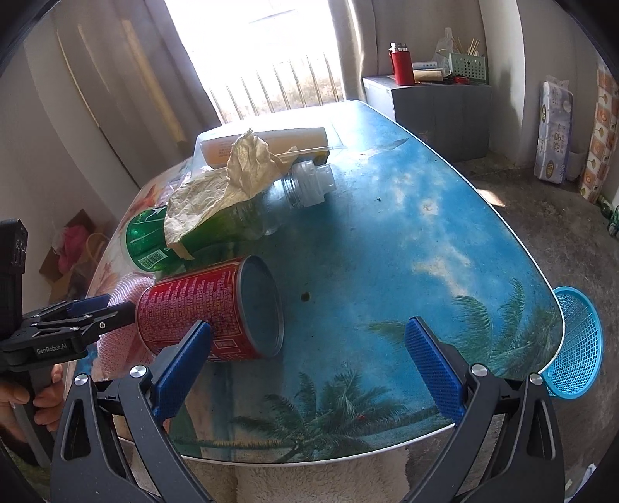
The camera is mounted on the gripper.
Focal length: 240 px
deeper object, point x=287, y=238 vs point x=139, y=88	Point x=139, y=88.
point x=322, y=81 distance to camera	169.0 cm.
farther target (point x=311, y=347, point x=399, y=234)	Point x=399, y=234.
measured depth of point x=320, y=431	11.5 cm.
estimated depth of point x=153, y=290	13.5 cm.
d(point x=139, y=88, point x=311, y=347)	130.3 cm.
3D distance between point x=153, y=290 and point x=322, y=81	221.3 cm.
